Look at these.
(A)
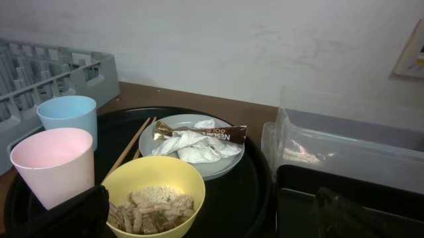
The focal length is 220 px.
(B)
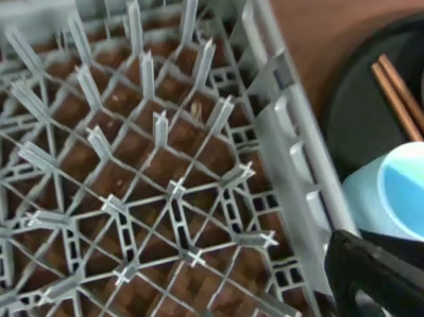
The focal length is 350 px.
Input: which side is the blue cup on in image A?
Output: Left
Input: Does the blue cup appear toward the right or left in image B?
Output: Right
